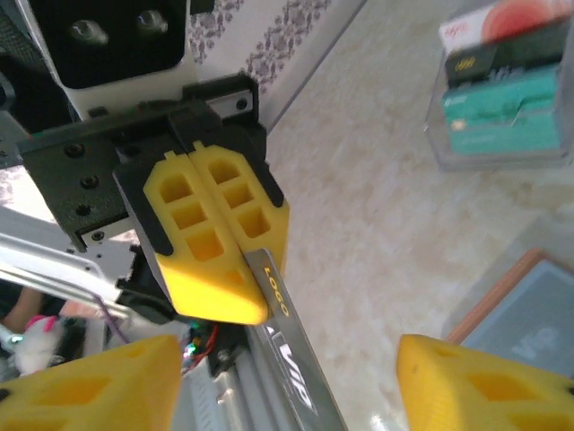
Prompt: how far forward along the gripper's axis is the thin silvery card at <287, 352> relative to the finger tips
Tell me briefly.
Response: Around 1.7 cm to go.

